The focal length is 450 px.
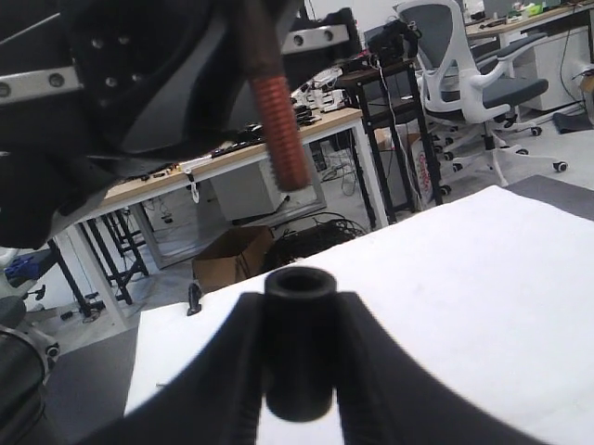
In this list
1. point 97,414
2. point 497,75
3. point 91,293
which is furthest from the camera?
point 91,293

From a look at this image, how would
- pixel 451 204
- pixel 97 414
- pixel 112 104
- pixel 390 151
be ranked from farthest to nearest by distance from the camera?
1. pixel 390 151
2. pixel 451 204
3. pixel 97 414
4. pixel 112 104

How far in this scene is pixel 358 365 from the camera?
8.5cm

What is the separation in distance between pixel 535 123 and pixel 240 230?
1.869 meters

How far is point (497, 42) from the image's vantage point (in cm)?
280.2

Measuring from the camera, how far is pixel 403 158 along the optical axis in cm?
216.8

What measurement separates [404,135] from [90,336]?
1.777 m

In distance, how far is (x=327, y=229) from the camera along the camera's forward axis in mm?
2045

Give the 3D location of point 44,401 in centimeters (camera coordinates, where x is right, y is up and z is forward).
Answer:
(-21.5, -17.0, 38.9)

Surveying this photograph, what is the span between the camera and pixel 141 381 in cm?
54.2

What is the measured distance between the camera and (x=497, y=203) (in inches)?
27.25

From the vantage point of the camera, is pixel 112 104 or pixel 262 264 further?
pixel 262 264

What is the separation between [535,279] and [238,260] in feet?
5.004

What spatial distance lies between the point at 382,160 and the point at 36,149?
2092mm

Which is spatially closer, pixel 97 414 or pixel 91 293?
pixel 97 414

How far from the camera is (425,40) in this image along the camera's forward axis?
81.28 inches

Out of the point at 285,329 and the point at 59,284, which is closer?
the point at 285,329

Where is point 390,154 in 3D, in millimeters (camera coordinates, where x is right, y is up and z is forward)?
(447, 229, 2198)

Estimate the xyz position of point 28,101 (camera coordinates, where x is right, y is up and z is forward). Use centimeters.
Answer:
(-8.3, 3.1, 14.2)

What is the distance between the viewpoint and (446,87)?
2.131 m

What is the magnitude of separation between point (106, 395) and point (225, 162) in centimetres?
120.0

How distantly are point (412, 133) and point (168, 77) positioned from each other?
219.7cm

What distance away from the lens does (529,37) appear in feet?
7.592
